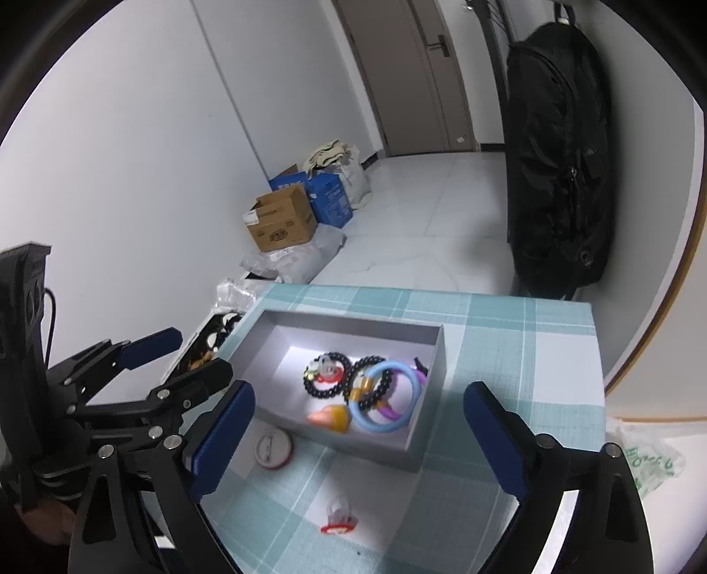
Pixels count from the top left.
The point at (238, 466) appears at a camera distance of 21.1 centimeters.
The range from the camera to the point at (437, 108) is 175.5 centimeters.
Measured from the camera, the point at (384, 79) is 170.7 centimeters away.
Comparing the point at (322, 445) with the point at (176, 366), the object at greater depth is the point at (176, 366).
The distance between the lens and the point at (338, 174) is 134.5 centimeters.
